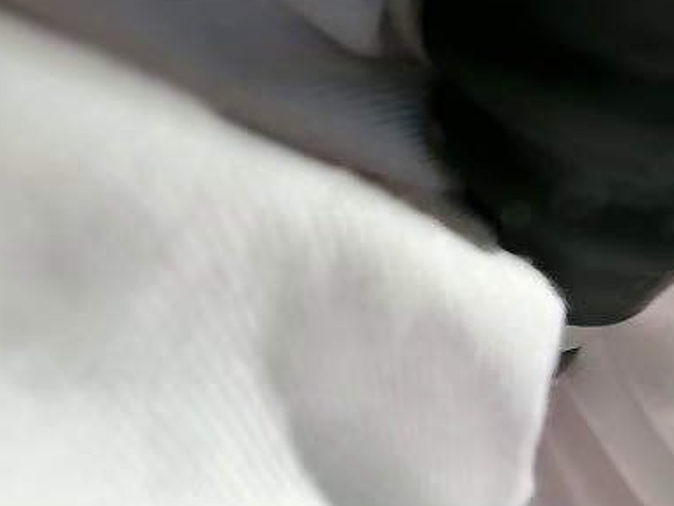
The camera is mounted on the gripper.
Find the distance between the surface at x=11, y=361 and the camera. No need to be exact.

That's 7 centimetres.

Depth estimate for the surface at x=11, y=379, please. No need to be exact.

That's 7 centimetres.

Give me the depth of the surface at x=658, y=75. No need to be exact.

5 centimetres, roughly.

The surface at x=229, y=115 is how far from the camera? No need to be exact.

It's 7 centimetres away.

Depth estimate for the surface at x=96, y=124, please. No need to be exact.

6 centimetres.

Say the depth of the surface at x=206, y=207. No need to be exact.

That's 7 centimetres.

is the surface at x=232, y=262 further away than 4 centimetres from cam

Yes.

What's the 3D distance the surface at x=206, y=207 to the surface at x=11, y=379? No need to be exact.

About 3 centimetres, straight-line.

